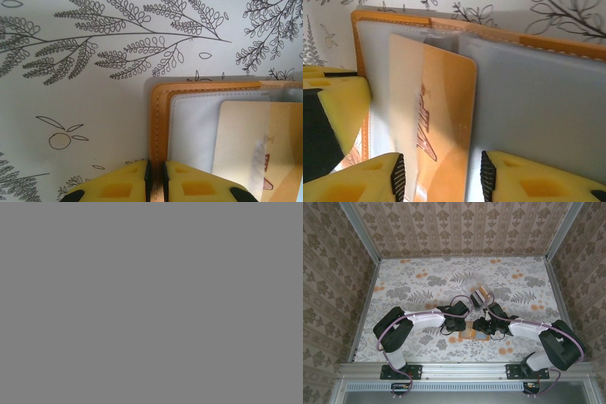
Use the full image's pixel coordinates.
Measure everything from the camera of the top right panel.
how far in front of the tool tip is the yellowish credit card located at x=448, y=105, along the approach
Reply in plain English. That'd be 0.9 cm.
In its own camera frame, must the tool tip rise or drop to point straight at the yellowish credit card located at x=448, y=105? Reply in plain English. The answer is up.
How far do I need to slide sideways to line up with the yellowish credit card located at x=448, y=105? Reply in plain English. 0.2 cm to the right, approximately.
